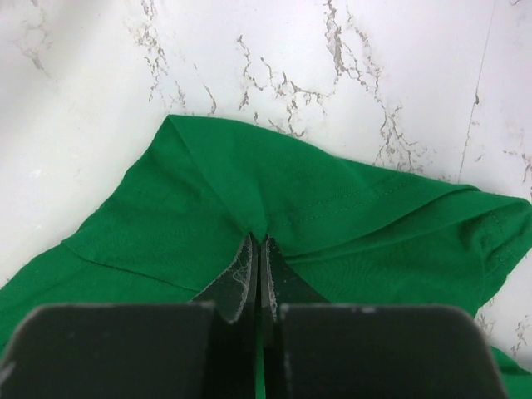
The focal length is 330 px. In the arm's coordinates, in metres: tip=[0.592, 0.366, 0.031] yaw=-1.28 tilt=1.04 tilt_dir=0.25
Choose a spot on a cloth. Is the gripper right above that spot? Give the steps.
Cloth: at (371, 234)
Spot straight below the gripper: (259, 245)
Error right in the picture ≈ 0.053 m
Error up in the picture ≈ 0.005 m
Picture right, in the arm's axes = (cos(yaw), sin(yaw)) = (cos(-1.28), sin(-1.28)) = (0.287, -0.958)
Picture up, in the arm's axes = (-sin(yaw), cos(yaw)) = (0.958, 0.287)
Move = error right × picture right + error up × picture up = 0.053 × (0.287, -0.958) + 0.005 × (0.958, 0.287) = (0.020, -0.049) m
Target = tip + move = (0.592, 0.366) + (0.020, -0.049) = (0.612, 0.317) m
Length of the move = √(0.020² + (-0.049)²) = 0.053 m
Lined up (within 0.02 m)? 0.053 ≥ 0.02, so no
